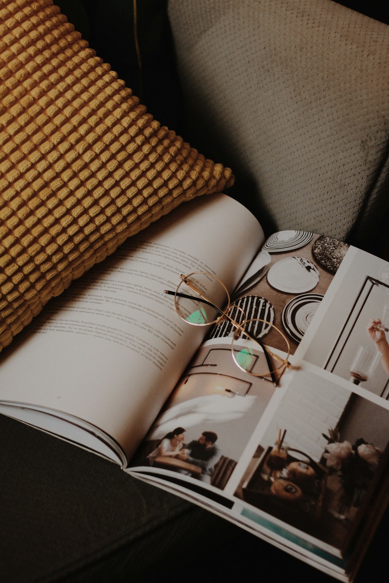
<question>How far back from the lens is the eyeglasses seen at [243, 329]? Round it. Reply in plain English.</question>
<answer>I'd say 18 in.</answer>
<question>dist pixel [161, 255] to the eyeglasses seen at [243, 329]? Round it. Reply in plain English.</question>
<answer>Somewhere around 4 in.</answer>
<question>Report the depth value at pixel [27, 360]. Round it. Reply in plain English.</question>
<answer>It's about 17 in away.</answer>
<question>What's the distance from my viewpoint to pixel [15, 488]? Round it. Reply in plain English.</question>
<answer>That's 17 in.</answer>
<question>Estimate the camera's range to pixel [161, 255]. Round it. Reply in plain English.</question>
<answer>Looks like 19 in.</answer>
